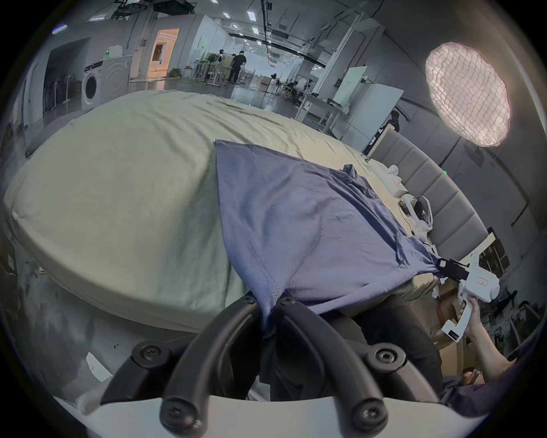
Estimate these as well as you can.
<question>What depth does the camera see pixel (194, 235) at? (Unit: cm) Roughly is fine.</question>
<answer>21 cm</answer>
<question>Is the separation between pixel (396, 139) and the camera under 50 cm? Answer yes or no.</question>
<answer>No</answer>
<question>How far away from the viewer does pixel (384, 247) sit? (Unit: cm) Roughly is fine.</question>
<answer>33 cm</answer>
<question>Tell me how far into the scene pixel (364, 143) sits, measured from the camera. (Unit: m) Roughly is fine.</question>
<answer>2.54 m</answer>
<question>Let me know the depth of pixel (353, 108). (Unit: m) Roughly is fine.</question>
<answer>3.00 m</answer>
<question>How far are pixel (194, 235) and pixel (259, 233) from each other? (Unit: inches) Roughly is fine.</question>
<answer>4 in</answer>
